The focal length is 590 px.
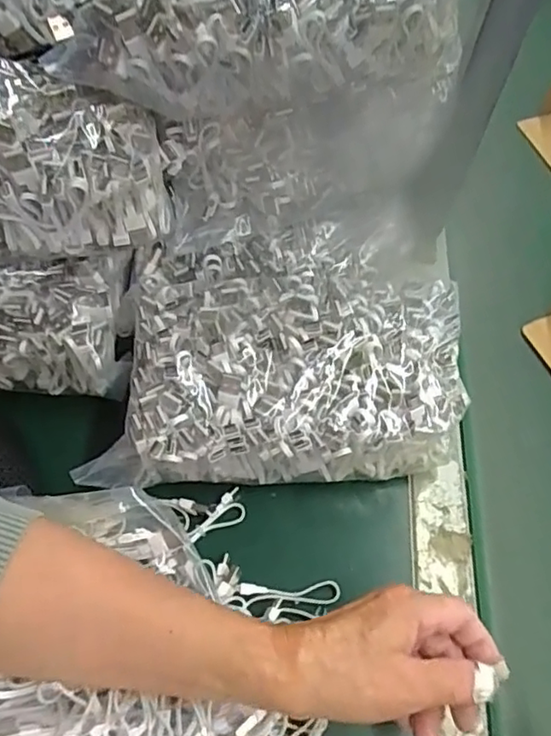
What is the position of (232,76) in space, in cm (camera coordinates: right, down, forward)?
(-2.5, -17.1, 34.7)

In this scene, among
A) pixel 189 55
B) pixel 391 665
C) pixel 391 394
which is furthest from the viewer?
pixel 391 394

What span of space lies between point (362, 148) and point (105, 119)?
6.77 inches

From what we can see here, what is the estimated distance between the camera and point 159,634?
298 mm

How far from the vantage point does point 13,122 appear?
1.102 ft

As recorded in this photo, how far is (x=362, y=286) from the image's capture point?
1.363 feet

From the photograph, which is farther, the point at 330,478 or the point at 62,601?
the point at 330,478

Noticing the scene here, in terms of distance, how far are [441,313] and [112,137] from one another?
0.239 meters

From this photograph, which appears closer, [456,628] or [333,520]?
[456,628]

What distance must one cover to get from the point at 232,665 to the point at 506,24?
403mm

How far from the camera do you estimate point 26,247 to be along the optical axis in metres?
0.391

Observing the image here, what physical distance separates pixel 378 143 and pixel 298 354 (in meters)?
0.160

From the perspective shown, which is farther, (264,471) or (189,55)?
(264,471)

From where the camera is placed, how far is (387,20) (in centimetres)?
33.5

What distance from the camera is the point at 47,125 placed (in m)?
0.348

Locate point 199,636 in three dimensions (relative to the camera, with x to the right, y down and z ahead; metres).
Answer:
(-0.039, 0.135, 0.298)

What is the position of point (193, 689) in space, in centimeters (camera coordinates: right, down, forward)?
(-4.2, 16.2, 29.8)

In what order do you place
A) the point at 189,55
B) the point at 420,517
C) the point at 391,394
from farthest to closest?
the point at 420,517, the point at 391,394, the point at 189,55

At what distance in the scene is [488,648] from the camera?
32.9cm

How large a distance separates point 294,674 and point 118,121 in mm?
328

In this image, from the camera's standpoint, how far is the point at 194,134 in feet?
1.309

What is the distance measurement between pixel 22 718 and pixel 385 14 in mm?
431

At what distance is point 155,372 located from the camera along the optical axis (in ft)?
1.263
